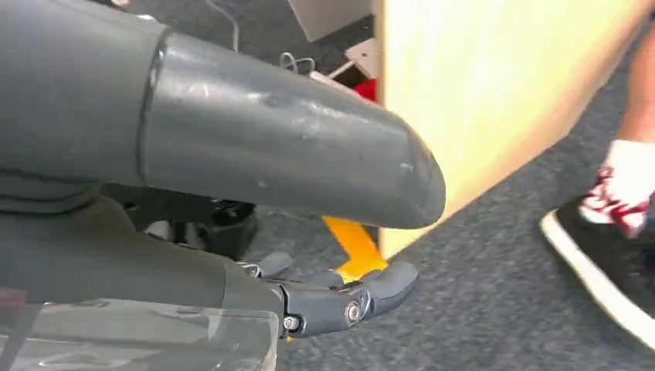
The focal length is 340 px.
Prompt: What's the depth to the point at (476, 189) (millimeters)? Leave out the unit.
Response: 739

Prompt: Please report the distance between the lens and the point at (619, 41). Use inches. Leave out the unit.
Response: 23.1

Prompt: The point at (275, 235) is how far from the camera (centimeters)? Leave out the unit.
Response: 79.3

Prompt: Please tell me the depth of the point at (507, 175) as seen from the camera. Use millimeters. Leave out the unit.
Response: 795

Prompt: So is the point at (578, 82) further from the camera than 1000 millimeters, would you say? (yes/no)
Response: No

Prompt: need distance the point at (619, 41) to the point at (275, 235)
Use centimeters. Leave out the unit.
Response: 77.0

